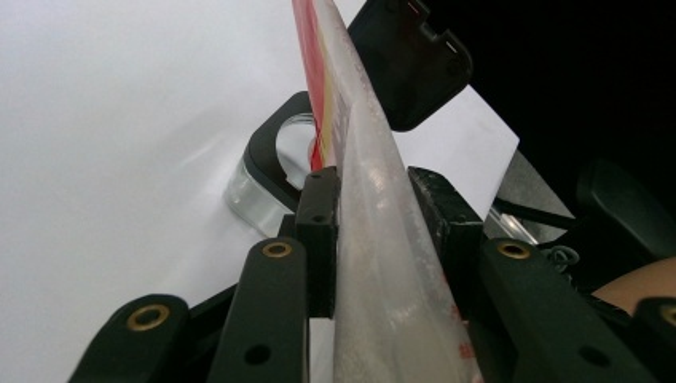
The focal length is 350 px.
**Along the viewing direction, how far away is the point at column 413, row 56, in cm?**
19.6 cm.

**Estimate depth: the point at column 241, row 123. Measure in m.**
0.290 m.

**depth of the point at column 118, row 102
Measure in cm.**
25.0 cm.

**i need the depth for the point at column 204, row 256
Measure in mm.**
243 mm.

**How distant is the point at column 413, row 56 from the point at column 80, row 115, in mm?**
225 mm.

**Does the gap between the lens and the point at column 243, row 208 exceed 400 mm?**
No.

